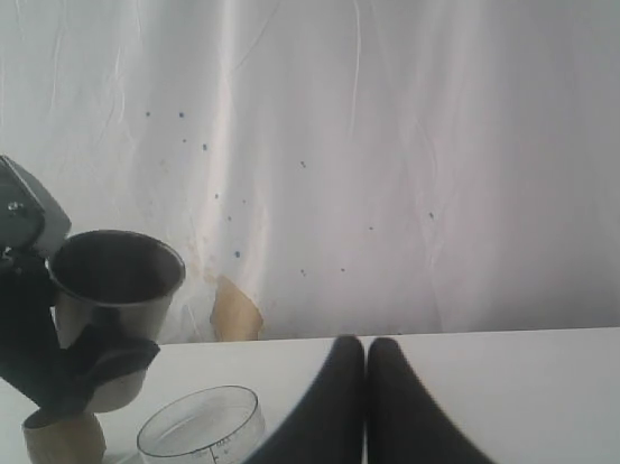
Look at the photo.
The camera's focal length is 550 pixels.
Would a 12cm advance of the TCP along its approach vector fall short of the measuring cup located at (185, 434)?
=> Yes.
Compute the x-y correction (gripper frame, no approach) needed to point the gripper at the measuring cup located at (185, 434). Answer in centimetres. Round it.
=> Left by 15cm, then down by 24cm.
